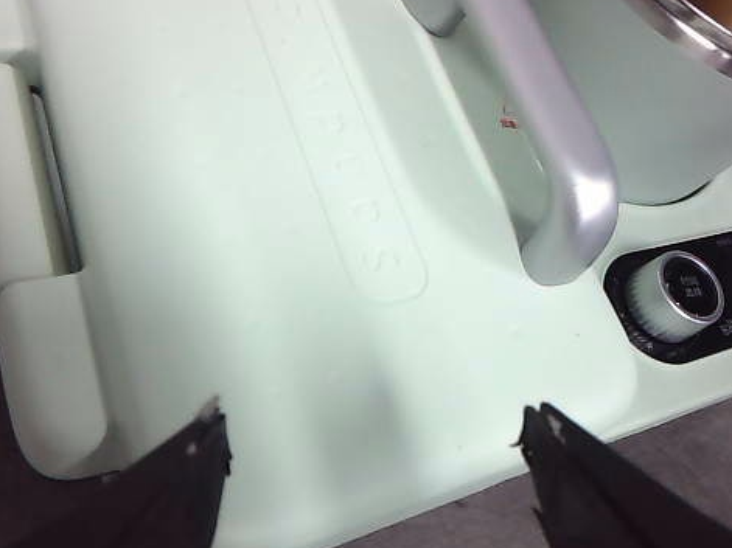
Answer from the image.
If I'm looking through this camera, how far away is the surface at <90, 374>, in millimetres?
Roughly 187 millimetres.
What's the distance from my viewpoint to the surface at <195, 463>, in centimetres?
Somewhere near 10.3 centimetres.
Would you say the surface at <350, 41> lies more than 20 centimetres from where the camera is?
Yes.
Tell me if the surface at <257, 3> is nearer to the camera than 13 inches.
Yes.
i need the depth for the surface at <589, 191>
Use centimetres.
It's about 21.7 centimetres away.
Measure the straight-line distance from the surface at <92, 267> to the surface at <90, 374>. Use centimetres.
Approximately 3.0 centimetres.
